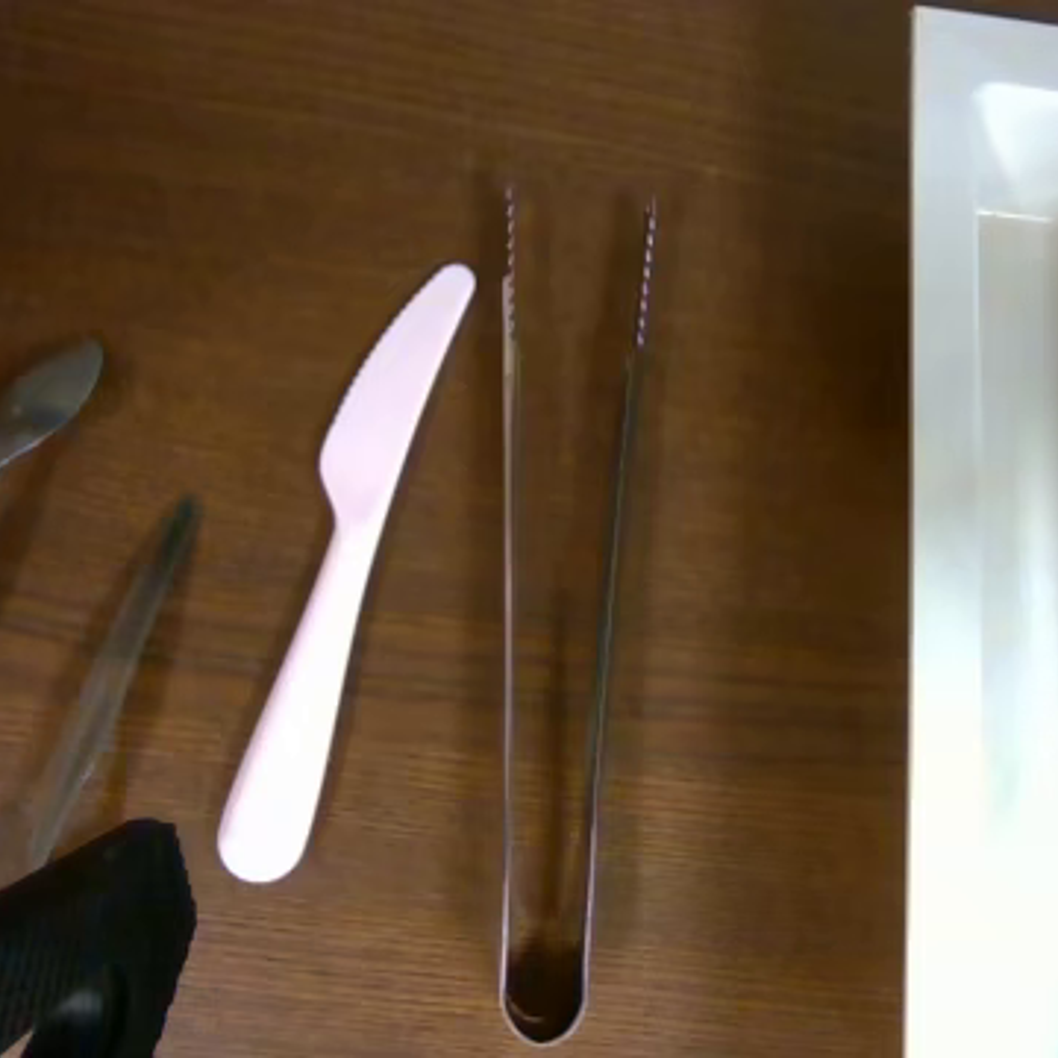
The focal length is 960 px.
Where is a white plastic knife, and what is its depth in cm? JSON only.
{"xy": [371, 430], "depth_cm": 26.2}
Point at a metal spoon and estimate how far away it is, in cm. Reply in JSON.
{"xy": [45, 395], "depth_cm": 25.6}
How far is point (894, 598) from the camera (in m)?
0.273
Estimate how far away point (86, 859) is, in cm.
8.1
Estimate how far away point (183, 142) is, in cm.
27.4
